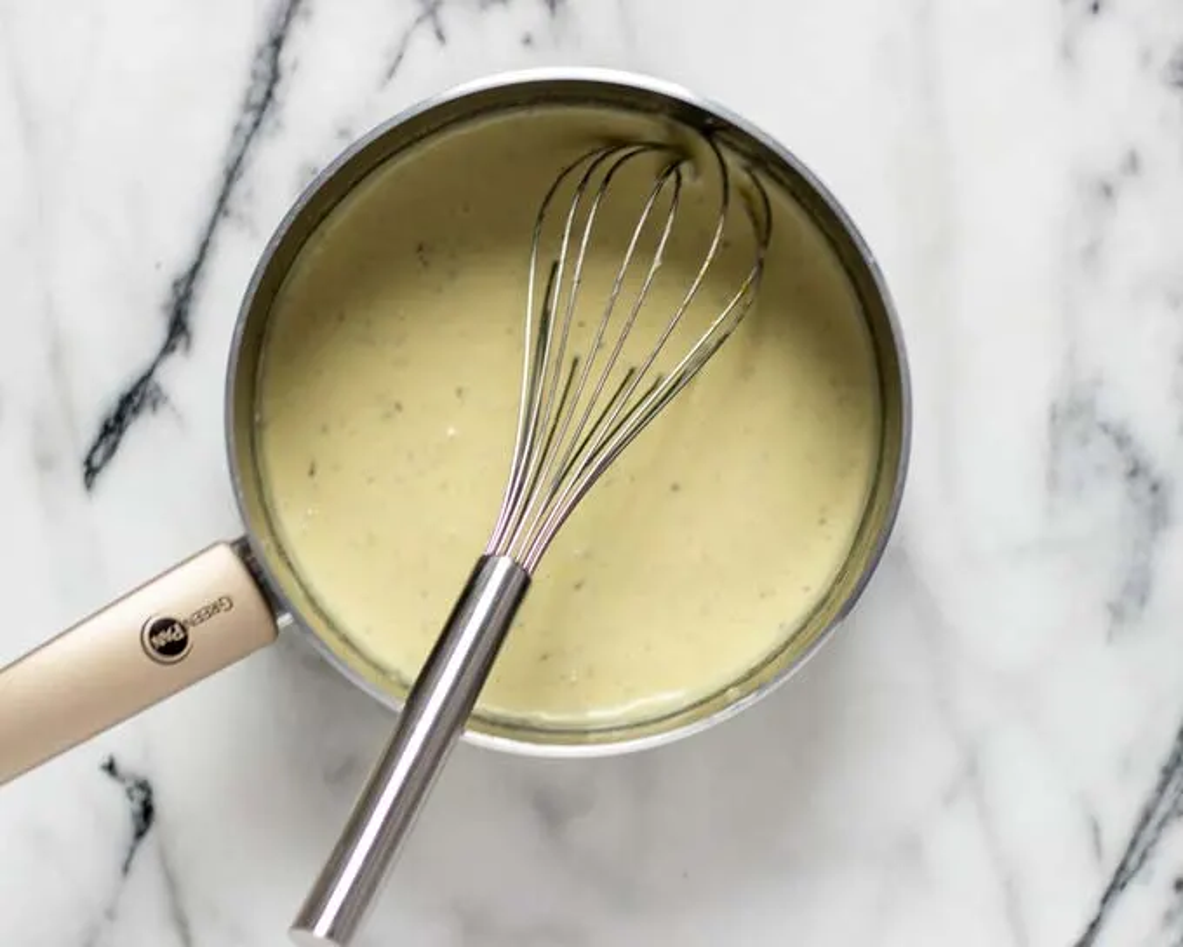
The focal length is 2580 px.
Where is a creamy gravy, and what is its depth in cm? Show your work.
Pixel: (451, 411)
Opposite edges: (268, 328), (842, 563)
Apparent size = √((842 - 268)² + (563 - 328)²) = 620 px
True size ≈ 17.8 cm
Depth = focal length · true size / apparent size = 2580 · 17.8 / 620 = 74.1 cm
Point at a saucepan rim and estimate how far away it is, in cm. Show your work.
Pixel: (533, 89)
Opposite edges: (230, 366), (908, 397)
Apparent size = √((908 - 230)² + (397 - 366)²) = 679 px
True size ≈ 18.7 cm
Depth = focal length · true size / apparent size = 2580 · 18.7 / 679 = 71.1 cm
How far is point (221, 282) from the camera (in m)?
0.754
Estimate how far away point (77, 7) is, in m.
0.753
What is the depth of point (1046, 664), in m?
0.763
